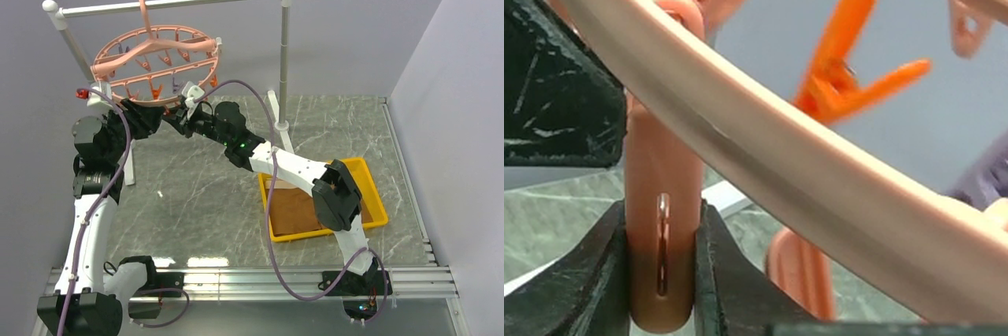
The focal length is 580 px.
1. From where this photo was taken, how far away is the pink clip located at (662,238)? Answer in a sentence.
The camera depth at the pink clip located at (662,238) is 12.0 cm.
